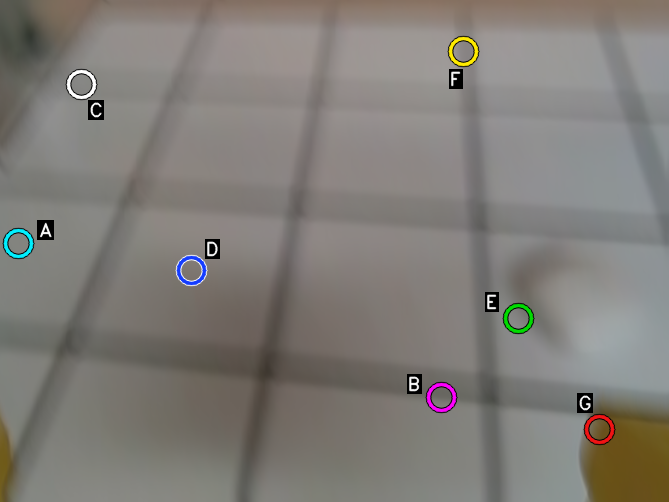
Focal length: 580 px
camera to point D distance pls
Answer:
12.0 inches
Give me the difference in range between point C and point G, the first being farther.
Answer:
12.0 inches
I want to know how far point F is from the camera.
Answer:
16.3 inches
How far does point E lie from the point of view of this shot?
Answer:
11.3 inches
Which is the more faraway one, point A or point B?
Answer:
Point A
